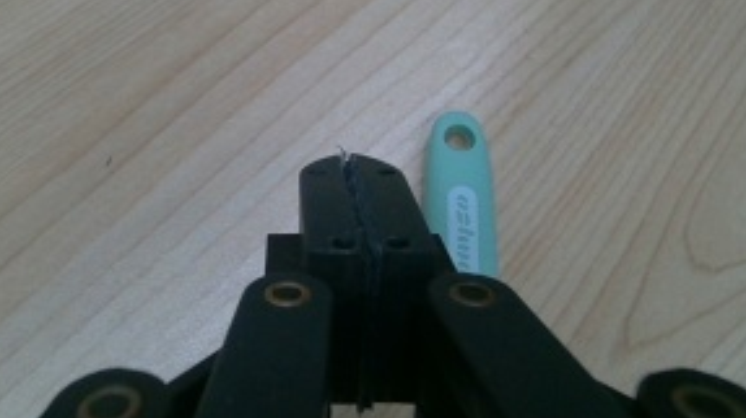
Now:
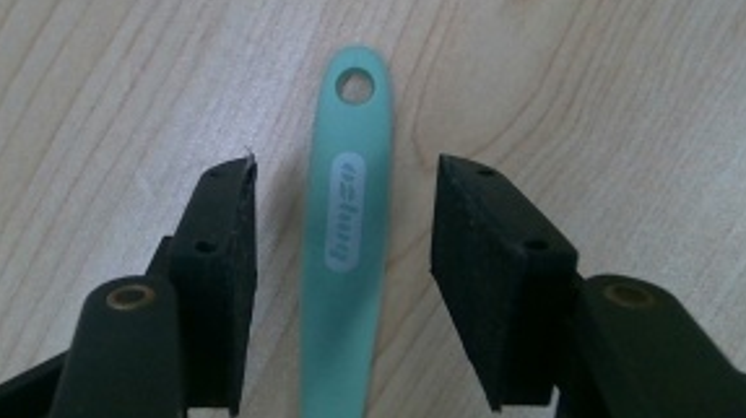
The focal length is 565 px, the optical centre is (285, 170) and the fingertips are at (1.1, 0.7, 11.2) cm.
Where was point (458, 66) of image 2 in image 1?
[727, 189]
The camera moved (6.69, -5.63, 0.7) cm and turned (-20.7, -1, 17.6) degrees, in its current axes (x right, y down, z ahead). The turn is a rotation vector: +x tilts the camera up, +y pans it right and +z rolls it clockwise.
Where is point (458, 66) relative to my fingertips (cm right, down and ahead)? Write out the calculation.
In image 1: (727, 189)
Lens distortion: small
Corrected for the turn = (727, 189) rotated by (20.7, 1, -17.6) degrees = (740, -178)
Parallax in x = 740 − 458 = 282 px
Pixels from centre = 740 − 285 = 455 px
Depth = (focal length × move right − pixels from centre × move ahead) ÷ parallax = (565 × 6.69 − 455 × 0.7) ÷ 282 = (3779.85 − 318.5) ÷ 282 = 3461.35 ÷ 282 = 12.3 cm
Right of the camera = (x − centre x) × depth ÷ focal length = (458 − 285) × 12.3 ÷ 565 = 3.8 cm
Down from the camera = (y − centre y) × depth ÷ focal length = (66 − 170) × 12.3 ÷ 565 = -2.3 cm
From the fingertips = (right, down, depth) − fingertips = (3.8, -2.3, 12.3) − (1.1, 0.7, 11.2) = (2.7, -3.0, 1.1) cm
Between the fingers? no
